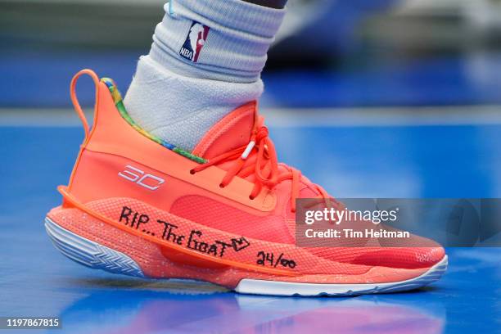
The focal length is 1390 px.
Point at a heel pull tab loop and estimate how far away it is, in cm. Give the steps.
Position in the image: (76, 99)
Edges: (83, 69), (84, 141)
Span in the image = √((84 − 83)² + (141 − 69)²) = 72 px
True span ≈ 5.7 cm
Depth = focal length × true span ÷ span in the image = 1390 × 5.7 ÷ 72 = 110.0 cm
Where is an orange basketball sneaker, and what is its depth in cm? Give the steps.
Position in the image: (209, 210)
Edges: (74, 171), (435, 279)
Span in the image = √((435 − 74)² + (279 − 171)²) = 377 px
True span ≈ 29.5 cm
Depth = focal length × true span ÷ span in the image = 1390 × 29.5 ÷ 377 = 108.8 cm
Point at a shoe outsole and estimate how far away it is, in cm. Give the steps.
Position in the image: (245, 286)
Edges: (55, 244), (435, 280)
Span in the image = √((435 − 55)² + (280 − 244)²) = 382 px
True span ≈ 29.7 cm
Depth = focal length × true span ÷ span in the image = 1390 × 29.7 ÷ 382 = 108.1 cm
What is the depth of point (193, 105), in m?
1.086
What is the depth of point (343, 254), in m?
1.098
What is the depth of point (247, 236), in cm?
109.0
